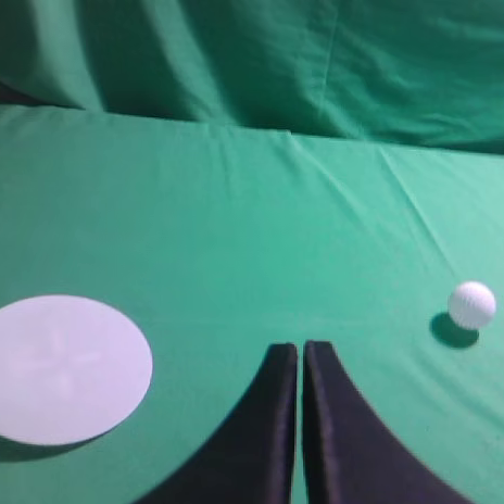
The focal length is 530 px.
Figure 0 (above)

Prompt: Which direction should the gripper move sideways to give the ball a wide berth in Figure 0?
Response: Left.

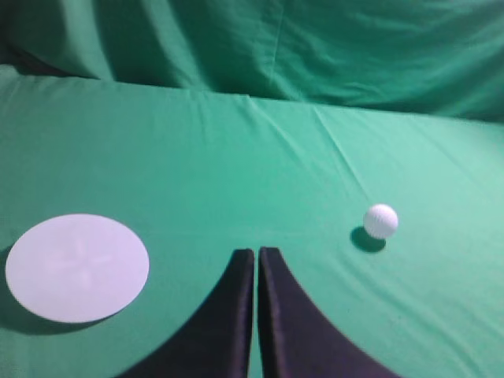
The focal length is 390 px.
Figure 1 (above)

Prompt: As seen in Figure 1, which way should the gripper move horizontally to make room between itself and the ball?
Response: Left.

